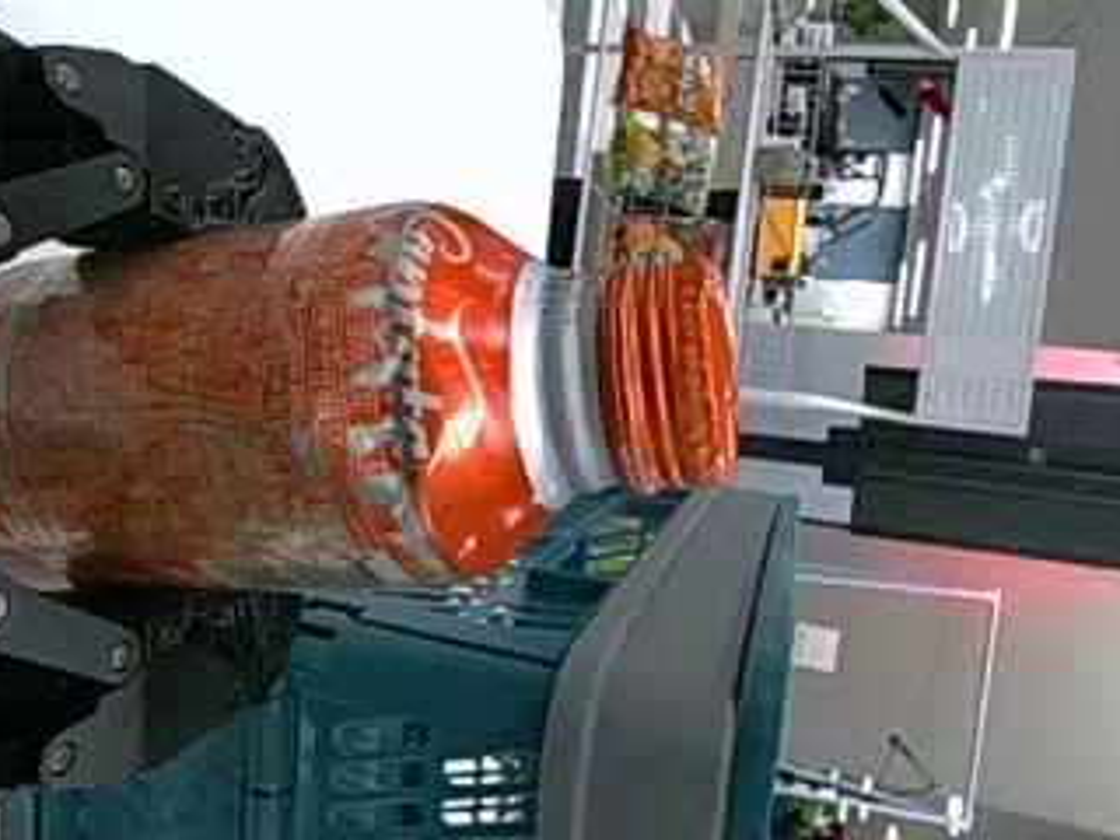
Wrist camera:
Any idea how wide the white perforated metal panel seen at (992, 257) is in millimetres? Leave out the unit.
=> 184
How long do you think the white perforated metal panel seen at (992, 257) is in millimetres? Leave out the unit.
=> 676
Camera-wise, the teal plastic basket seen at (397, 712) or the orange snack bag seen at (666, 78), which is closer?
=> teal plastic basket
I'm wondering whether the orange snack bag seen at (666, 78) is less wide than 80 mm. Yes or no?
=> No.
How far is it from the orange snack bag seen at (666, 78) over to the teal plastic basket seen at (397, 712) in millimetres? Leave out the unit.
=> 1442
